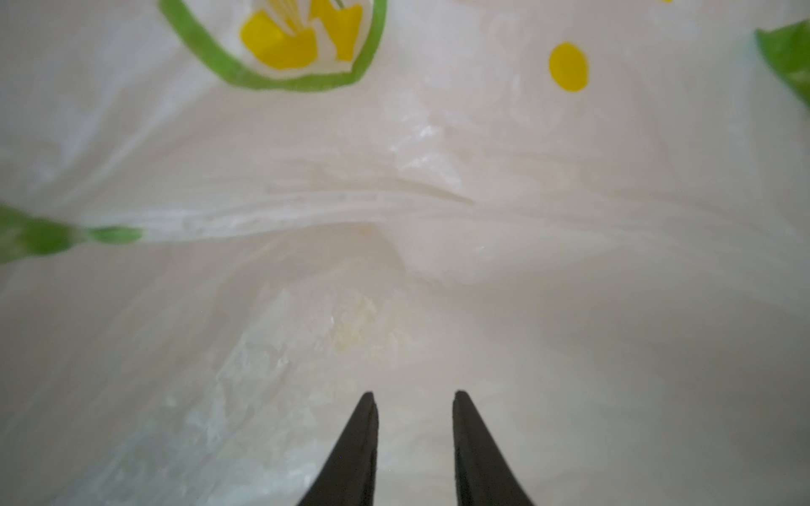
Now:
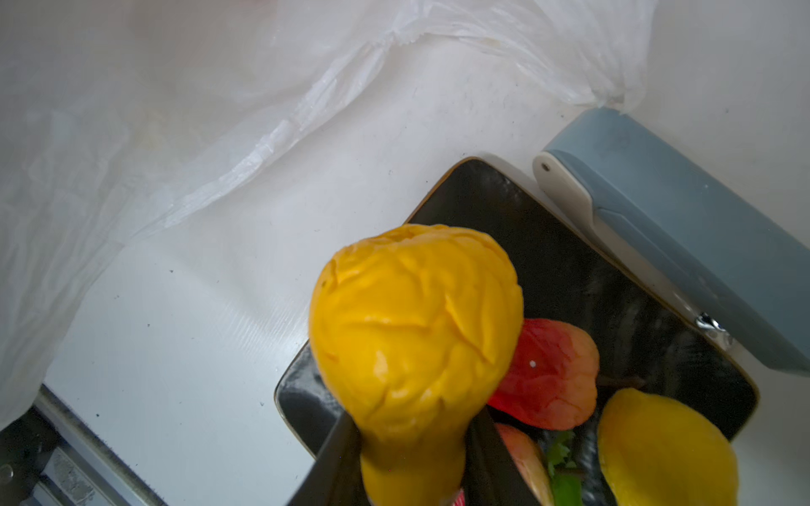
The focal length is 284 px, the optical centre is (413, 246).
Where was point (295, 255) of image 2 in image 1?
out of view
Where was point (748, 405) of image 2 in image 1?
out of view
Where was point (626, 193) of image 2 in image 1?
out of view
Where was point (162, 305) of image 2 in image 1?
out of view
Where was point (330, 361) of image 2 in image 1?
moved
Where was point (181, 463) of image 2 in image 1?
out of view
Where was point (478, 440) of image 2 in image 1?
on the gripper
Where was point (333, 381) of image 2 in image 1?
moved
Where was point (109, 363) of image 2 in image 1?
out of view
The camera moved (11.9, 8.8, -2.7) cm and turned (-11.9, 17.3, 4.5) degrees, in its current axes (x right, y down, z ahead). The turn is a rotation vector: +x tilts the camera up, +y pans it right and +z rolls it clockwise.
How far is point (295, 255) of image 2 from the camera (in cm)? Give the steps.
In image 1: out of view, so can't triangulate
Depth by eye: about 21.3 cm
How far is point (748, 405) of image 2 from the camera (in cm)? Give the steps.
In image 1: out of view, so can't triangulate
Depth by eye: about 14.5 cm
